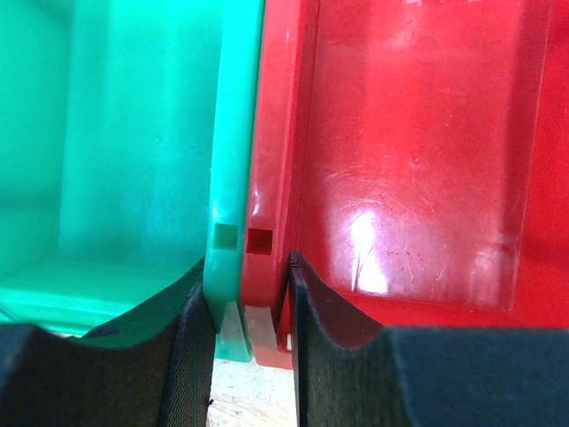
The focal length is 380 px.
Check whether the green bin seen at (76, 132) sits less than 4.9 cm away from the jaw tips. Nope.
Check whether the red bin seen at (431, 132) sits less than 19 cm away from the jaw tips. Yep.
